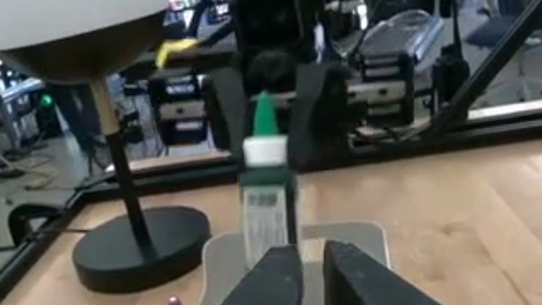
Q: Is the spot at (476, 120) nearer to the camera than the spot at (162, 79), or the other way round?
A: In the comparison between the spot at (162, 79) and the spot at (476, 120), the closer to the camera is the spot at (162, 79).
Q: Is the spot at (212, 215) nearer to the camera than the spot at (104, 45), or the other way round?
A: In the comparison between the spot at (104, 45) and the spot at (212, 215), the closer to the camera is the spot at (104, 45).
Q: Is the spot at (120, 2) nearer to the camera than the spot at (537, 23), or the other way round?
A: In the comparison between the spot at (537, 23) and the spot at (120, 2), the closer to the camera is the spot at (120, 2).
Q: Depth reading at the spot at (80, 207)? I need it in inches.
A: The picture puts the spot at (80, 207) at a depth of 30.5 in.
